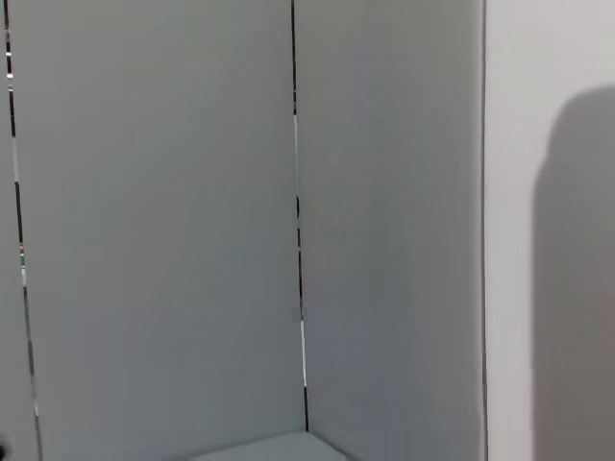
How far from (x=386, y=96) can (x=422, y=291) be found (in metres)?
0.245

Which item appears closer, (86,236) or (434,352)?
(434,352)

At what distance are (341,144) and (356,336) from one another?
273 mm

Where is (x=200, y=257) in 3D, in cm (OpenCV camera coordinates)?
(-16.9, 3.9, 86.4)

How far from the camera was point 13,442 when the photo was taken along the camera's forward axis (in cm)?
76.6

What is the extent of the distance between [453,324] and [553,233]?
0.170m

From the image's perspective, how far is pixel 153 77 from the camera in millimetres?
807

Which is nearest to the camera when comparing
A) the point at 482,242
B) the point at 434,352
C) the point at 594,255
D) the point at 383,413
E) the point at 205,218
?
the point at 594,255

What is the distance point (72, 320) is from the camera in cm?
78.8

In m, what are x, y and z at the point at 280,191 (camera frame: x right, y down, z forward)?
(-0.054, -0.064, 0.918)

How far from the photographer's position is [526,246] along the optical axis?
55.7 centimetres

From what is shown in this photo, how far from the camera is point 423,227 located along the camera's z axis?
681mm

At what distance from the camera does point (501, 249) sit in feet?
1.915

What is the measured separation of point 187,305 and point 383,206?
1.091 ft

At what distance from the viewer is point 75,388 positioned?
2.621 ft

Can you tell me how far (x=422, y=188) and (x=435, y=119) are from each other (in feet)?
0.264

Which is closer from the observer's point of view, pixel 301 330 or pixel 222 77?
pixel 222 77

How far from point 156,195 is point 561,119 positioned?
540mm

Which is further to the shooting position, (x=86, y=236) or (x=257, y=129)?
(x=257, y=129)

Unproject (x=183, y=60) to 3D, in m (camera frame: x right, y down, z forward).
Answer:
(-0.184, -0.242, 0.824)

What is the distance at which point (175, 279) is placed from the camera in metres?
0.850

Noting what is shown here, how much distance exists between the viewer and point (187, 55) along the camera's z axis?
2.712 feet

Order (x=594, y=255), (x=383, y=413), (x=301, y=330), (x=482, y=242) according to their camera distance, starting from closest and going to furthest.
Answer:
(x=594, y=255) → (x=482, y=242) → (x=383, y=413) → (x=301, y=330)
